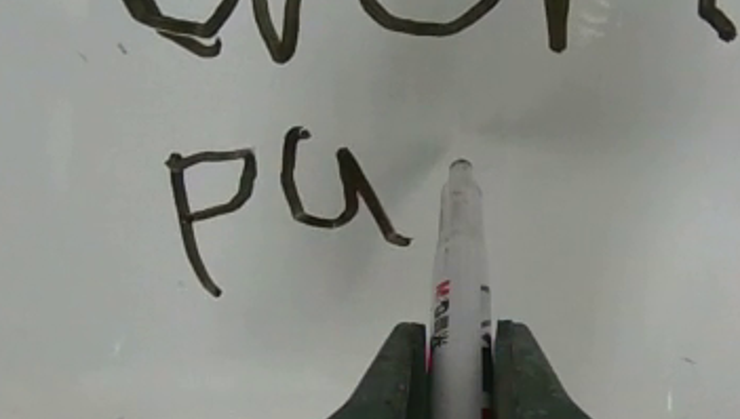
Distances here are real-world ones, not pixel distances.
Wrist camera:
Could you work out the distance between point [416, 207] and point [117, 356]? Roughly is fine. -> The 3D distance between point [416, 207] and point [117, 356] comes to 10 cm.
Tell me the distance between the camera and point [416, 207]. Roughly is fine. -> The distance from the camera to point [416, 207] comes out to 21 cm.
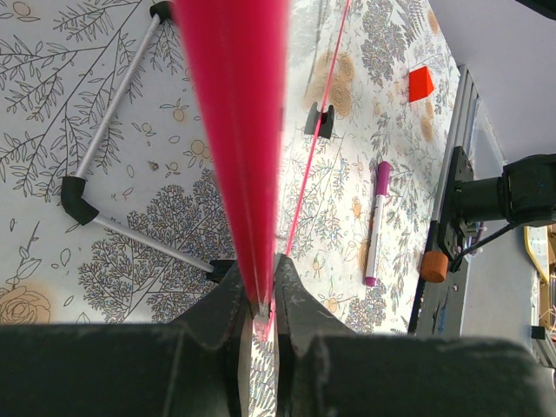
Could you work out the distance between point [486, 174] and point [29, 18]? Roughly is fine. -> The 3D distance between point [486, 174] and point [29, 18] comes to 77 cm.
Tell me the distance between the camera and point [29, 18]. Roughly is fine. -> The distance from the camera to point [29, 18] comes out to 19 cm.
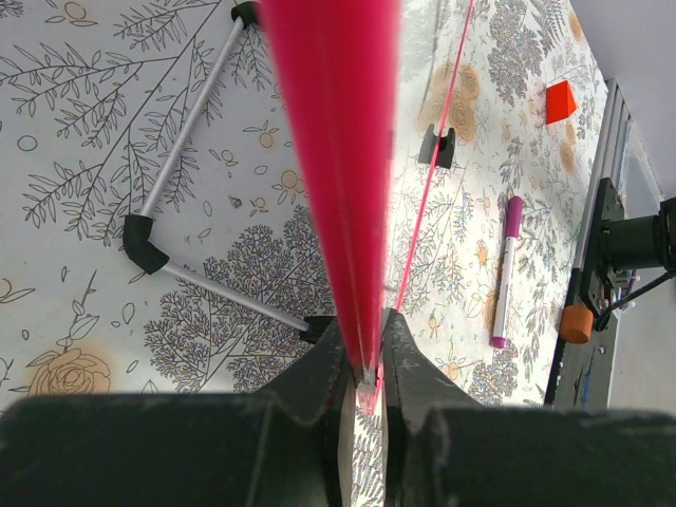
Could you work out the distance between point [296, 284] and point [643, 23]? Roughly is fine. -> The 3D distance between point [296, 284] and point [643, 23] comes to 68 cm.
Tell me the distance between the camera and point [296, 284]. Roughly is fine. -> The distance from the camera to point [296, 284] comes out to 25 cm.
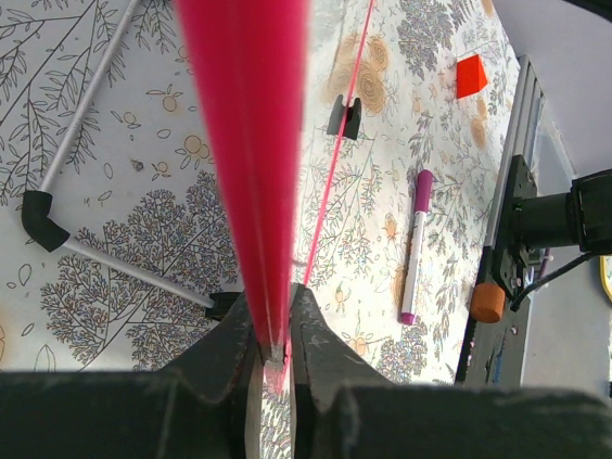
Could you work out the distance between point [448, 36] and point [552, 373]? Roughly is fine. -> The 3D distance between point [448, 36] and point [552, 373] comes to 45 cm.
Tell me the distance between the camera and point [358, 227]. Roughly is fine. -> The distance from the camera to point [358, 227] comes out to 35 cm.
